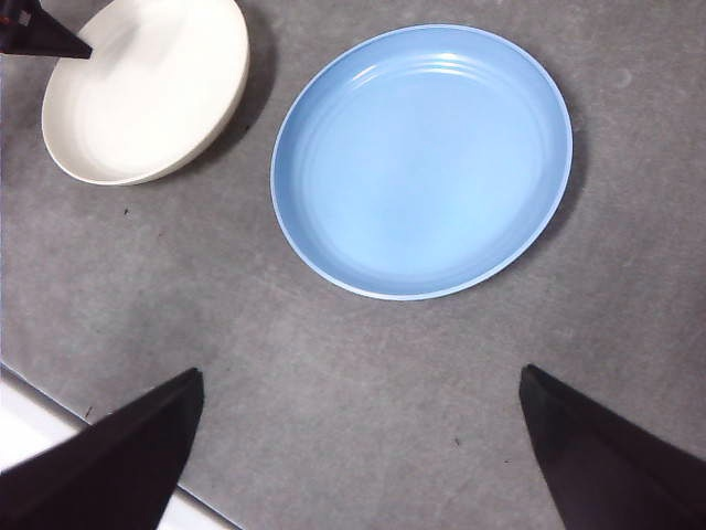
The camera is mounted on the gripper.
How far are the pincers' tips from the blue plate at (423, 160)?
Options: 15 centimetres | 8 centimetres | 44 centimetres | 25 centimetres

25 centimetres

